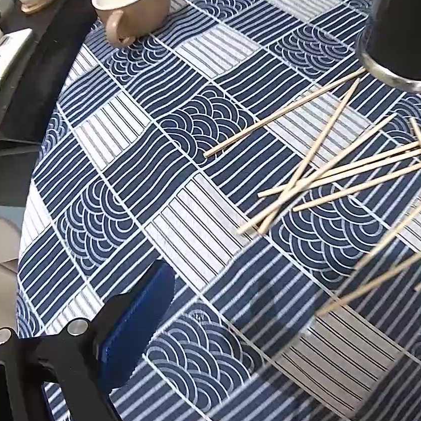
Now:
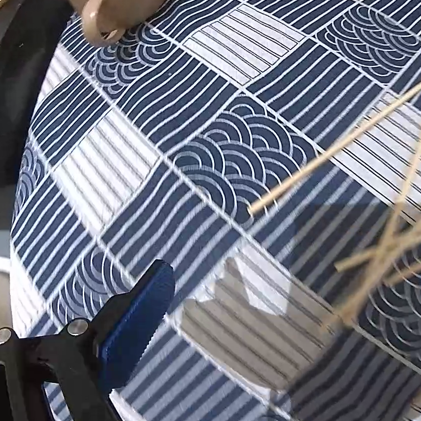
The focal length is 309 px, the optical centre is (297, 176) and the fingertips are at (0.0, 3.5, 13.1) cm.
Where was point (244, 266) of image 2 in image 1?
[196, 189]
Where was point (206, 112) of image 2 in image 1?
[185, 94]
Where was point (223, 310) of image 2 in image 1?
[178, 220]
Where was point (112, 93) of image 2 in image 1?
[122, 81]
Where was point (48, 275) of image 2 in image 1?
[59, 201]
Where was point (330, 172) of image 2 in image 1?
[263, 134]
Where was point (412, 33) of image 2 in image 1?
[344, 44]
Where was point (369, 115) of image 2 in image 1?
[297, 99]
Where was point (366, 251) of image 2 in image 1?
[281, 186]
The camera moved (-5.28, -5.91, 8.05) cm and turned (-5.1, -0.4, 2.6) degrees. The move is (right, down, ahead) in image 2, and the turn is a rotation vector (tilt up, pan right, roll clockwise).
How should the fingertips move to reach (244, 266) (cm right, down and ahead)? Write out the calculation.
Same point in image 1: (196, 189)
Lens distortion: small
Without the rotation = (196, 189) rotated by (5.1, 0.4, -2.6) degrees = (198, 166)
Shift in y = 166 - 266 = -100 px
Pixels from centre = 166 - 176 = -10 px
Depth = (focal length * move down - pixels from centre * move ahead) / shift = (309 * (-5.91) - (-10) * 8.05) / (-100) = (-1826.19 - (-80.5)) / (-100) = -1745.69 / (-100) = 17.5 cm
Right of the camera ~ -3.1 cm
Down from the camera ~ 5.3 cm
Offset = (right, down, depth) - fingertips = (-3.1, 5.3, 17.5) - (0.0, 3.5, 13.1) = (-3.1, 1.8, 4.4) cm
Is that point where the fingertips would close? no
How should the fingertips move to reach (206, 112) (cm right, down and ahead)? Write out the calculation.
Same point in image 1: (185, 94)
Lens distortion: too large to triangulate
Depth by eye ~ 20.6 cm
Right of the camera ~ -6.4 cm
Down from the camera ~ -4.5 cm
Offset = (right, down, depth) - fingertips = (-6.4, -4.5, 20.6) - (0.0, 3.5, 13.1) = (-6.4, -8.0, 7.5) cm
Is that point where the fingertips would close? no
